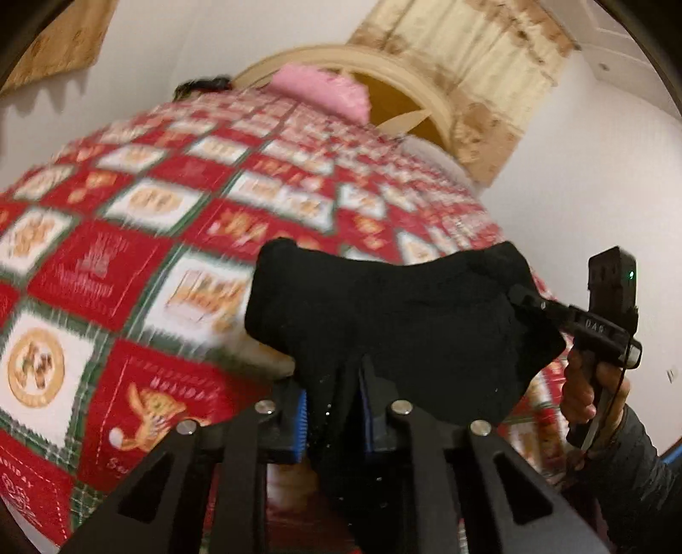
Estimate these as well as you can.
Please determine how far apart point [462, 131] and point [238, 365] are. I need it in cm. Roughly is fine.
The distance is about 205 centimeters.
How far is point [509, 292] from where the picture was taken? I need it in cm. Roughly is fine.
Estimated at 21 centimeters.
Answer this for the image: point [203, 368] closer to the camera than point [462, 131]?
Yep
